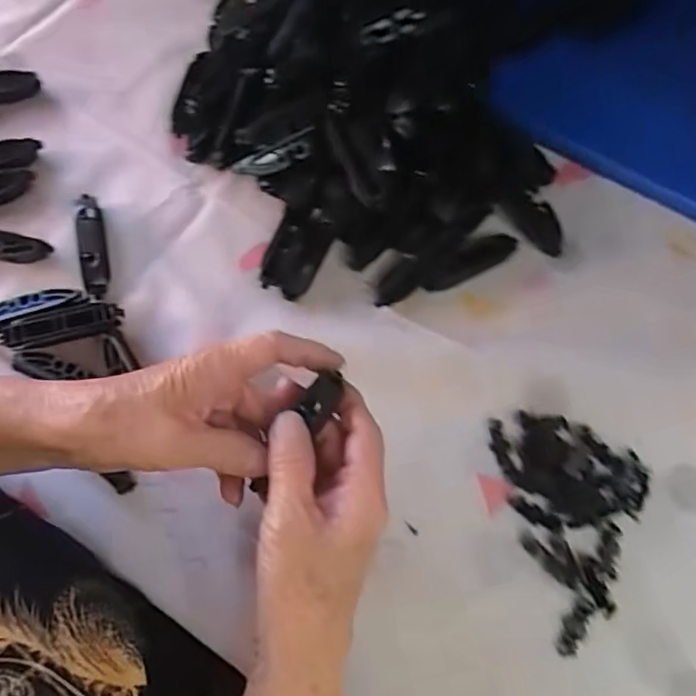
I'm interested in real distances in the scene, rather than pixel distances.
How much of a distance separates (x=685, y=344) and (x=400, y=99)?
0.263 m

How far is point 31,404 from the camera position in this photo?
28.7 cm

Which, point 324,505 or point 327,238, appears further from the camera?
point 327,238

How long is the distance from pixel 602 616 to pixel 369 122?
351mm

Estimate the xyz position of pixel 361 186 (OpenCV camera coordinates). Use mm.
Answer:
(9, -115, 423)

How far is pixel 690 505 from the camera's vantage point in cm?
39.5

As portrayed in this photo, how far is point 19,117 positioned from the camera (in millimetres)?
456

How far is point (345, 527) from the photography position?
0.287 m

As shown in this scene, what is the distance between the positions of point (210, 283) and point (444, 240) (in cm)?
17.0

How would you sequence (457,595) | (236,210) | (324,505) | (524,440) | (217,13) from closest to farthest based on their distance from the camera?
(324,505) < (457,595) < (524,440) < (236,210) < (217,13)

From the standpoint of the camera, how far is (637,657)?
364 mm

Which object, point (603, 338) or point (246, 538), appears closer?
point (246, 538)

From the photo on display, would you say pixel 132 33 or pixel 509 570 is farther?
pixel 132 33

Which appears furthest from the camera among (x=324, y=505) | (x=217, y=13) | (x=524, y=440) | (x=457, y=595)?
(x=217, y=13)

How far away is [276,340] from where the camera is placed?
324 millimetres

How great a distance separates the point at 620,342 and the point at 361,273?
189 mm

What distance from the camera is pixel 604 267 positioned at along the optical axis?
1.476 ft

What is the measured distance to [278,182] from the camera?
0.437m

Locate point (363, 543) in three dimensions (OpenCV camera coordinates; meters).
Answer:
(0.007, 0.092, 0.283)

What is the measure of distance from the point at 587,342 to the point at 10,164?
44.2cm

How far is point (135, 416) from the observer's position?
0.287 metres

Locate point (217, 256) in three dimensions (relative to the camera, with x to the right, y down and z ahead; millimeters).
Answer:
(-96, -67, 433)

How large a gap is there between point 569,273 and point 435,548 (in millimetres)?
223
